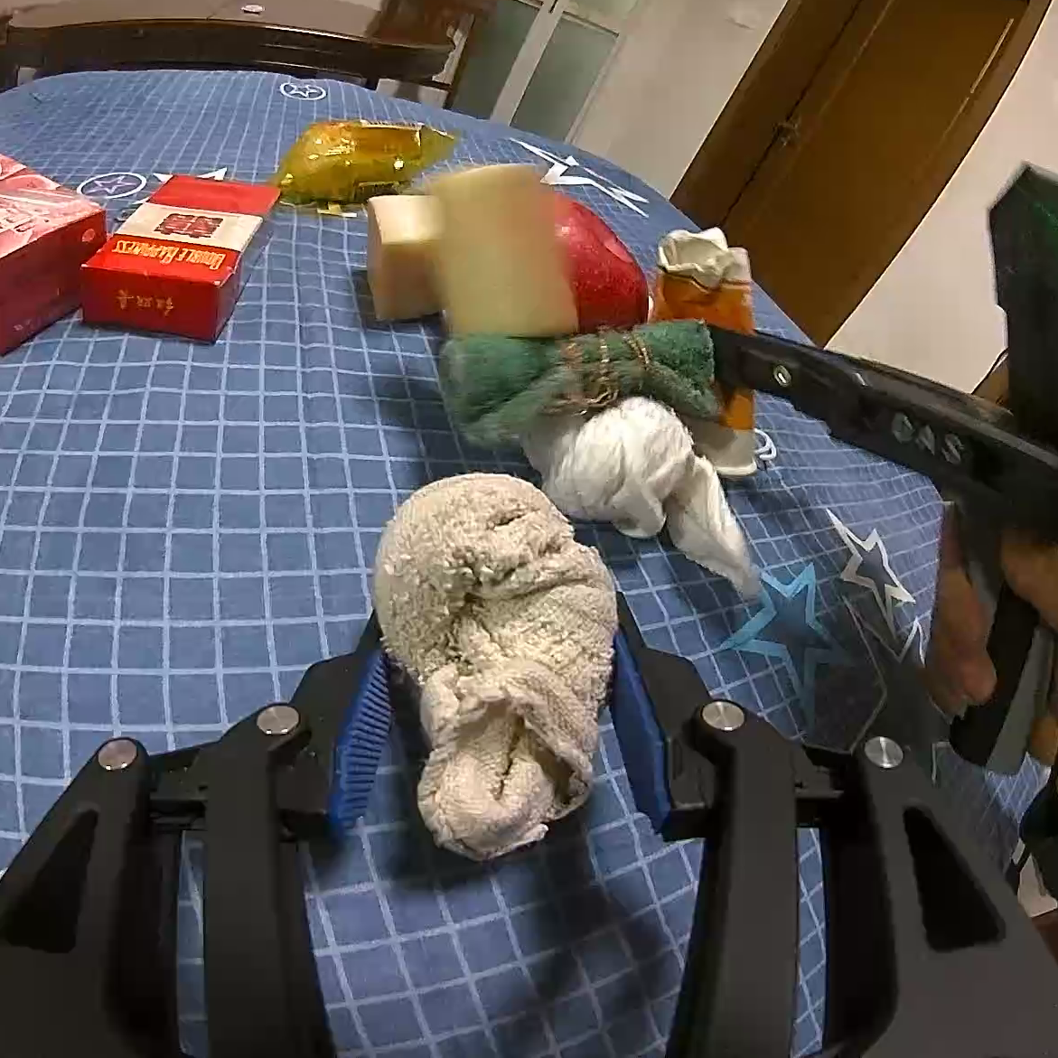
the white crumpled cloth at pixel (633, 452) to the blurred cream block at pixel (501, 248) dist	0.061 meters
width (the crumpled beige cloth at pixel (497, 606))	0.036 meters
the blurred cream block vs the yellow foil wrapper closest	the blurred cream block
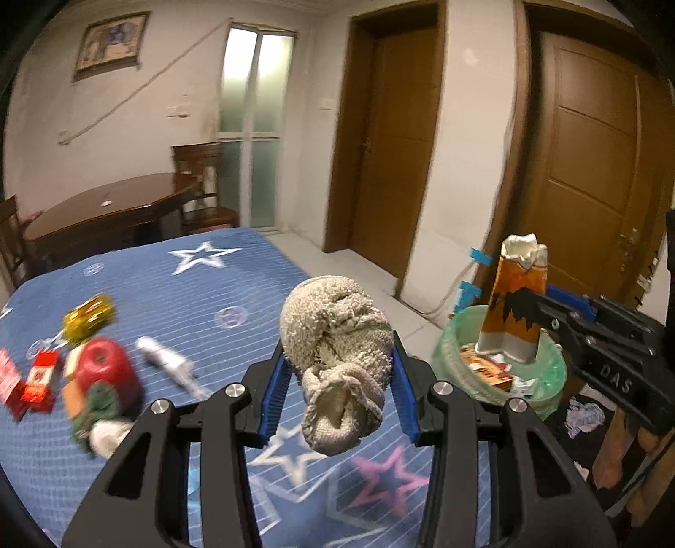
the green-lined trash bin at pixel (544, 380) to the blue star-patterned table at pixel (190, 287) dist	0.621 meters
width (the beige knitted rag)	0.039 meters
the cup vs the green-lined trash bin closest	the cup
